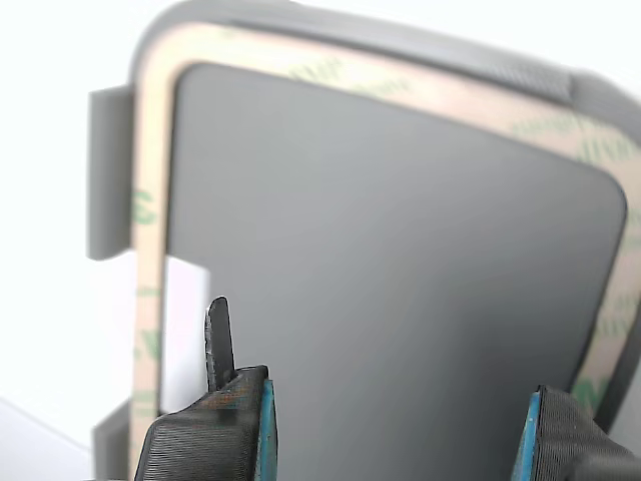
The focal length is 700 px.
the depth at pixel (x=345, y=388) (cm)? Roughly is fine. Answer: Around 22 cm
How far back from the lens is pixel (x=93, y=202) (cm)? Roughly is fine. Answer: Around 20 cm
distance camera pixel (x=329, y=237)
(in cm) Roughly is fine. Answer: Around 20 cm
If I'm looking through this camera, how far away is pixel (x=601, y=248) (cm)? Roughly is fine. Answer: Around 18 cm
